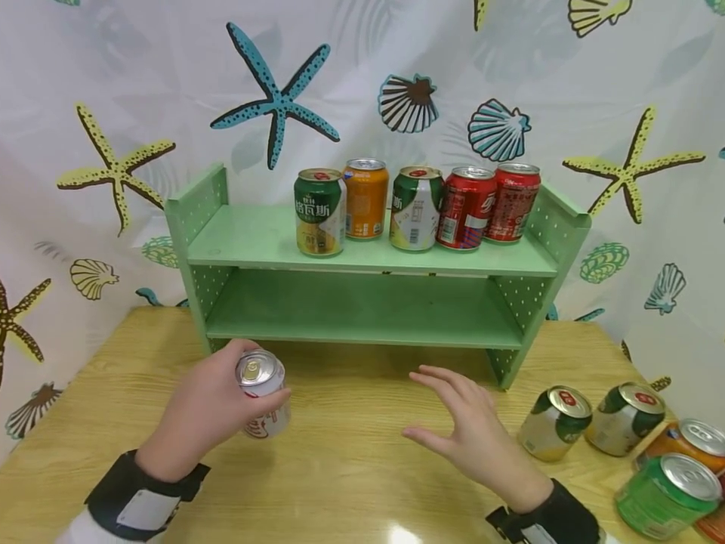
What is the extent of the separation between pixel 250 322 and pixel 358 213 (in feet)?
0.874

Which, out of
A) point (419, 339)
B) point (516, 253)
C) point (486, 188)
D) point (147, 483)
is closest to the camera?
point (147, 483)

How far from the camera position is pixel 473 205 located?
1.605 feet

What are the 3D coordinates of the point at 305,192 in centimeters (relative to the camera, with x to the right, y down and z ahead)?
(-6.8, -10.5, 45.1)

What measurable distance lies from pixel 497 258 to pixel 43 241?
2.193 feet

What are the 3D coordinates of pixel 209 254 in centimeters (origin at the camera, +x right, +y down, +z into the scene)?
(-20.4, -2.6, 49.8)

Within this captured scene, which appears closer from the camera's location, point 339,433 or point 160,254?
point 339,433

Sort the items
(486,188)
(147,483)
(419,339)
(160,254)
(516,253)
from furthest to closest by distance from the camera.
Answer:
1. (160,254)
2. (419,339)
3. (516,253)
4. (486,188)
5. (147,483)

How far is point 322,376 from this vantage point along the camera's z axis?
0.662 meters

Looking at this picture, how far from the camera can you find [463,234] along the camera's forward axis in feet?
1.688

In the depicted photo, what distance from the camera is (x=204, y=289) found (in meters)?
0.586

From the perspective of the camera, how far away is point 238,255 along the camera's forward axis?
49.9 cm

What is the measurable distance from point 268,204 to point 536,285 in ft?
1.468

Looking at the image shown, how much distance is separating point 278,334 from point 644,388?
1.704 ft

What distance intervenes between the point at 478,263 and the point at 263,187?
371mm

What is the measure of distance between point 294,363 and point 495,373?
0.357m

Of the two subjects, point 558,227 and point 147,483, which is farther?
point 558,227

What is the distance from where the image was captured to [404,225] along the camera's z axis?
497mm

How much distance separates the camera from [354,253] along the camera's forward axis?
51.9 cm

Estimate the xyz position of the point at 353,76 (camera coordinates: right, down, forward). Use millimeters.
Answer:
(-13, -311, 542)

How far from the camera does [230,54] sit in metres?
0.515

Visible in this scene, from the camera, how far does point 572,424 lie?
48.9 centimetres

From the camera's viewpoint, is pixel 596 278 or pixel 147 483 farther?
pixel 596 278
